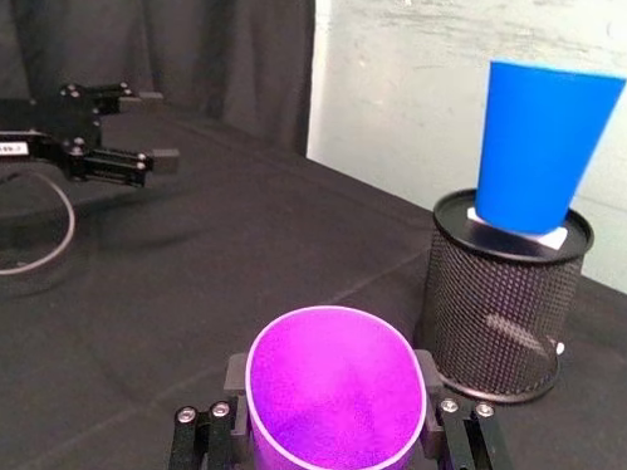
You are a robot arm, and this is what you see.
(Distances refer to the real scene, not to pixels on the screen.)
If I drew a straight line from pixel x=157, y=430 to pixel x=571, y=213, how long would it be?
256 millimeters
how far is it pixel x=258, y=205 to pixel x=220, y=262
116 millimeters
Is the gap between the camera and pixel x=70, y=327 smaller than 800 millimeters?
yes
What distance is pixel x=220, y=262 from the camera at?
408 millimeters
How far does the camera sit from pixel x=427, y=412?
147 millimeters
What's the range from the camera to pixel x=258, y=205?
509 millimeters
